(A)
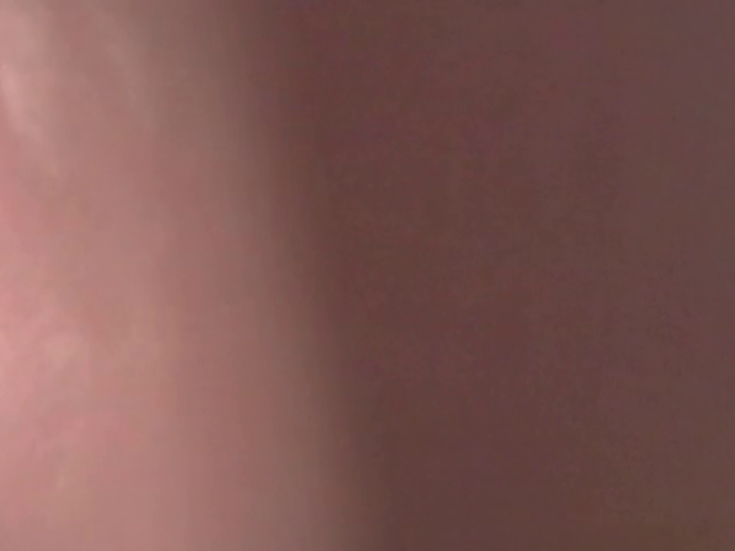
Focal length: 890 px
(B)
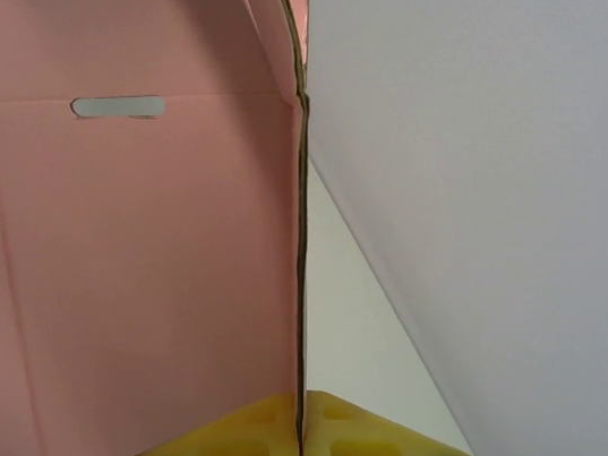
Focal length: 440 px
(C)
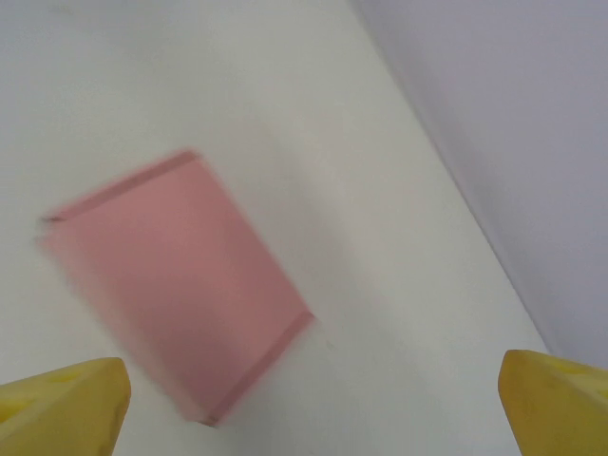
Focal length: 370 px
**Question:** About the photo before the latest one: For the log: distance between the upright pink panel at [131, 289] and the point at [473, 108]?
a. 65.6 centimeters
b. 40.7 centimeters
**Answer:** b

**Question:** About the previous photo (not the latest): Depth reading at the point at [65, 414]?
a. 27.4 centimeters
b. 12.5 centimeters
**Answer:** b

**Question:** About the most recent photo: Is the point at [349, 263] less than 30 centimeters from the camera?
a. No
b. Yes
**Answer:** a

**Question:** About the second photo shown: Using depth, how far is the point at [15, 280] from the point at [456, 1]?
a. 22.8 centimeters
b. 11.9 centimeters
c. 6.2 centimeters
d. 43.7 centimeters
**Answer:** d

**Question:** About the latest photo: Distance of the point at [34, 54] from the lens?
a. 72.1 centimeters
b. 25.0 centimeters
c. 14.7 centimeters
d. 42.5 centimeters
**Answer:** b

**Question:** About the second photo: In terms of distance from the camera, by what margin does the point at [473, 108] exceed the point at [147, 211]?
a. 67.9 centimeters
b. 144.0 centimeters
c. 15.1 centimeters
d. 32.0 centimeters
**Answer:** d

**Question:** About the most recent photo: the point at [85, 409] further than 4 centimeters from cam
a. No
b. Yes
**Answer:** b

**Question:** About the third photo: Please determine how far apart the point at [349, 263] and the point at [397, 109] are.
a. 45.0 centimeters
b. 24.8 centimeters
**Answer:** b

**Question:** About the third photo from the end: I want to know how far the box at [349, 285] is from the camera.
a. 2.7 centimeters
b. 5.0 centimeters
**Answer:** b

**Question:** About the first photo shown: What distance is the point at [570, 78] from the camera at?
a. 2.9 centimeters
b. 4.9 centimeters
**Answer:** b

